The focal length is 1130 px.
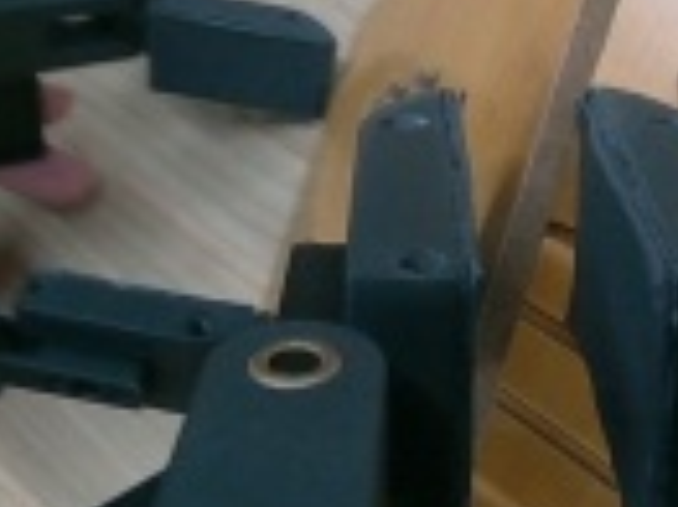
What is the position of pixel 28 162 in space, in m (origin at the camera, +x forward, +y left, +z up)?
(0.262, 0.070, 0.021)

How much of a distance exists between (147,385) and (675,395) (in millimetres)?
122

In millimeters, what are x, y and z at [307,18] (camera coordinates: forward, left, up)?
(231, 6, 49)

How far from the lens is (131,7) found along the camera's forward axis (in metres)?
0.230

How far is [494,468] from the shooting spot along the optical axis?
19.2 cm

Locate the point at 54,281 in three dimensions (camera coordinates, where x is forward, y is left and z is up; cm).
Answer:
(18.7, 4.5, -0.4)

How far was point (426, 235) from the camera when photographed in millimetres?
82

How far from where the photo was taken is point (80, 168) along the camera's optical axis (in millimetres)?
285

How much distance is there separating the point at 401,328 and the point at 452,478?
1.2 cm

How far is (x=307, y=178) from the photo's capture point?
233 mm

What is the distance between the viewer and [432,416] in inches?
3.14

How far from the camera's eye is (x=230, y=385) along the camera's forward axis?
71 millimetres

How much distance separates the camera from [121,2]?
0.229 meters

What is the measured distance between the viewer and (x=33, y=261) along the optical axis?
0.965 feet
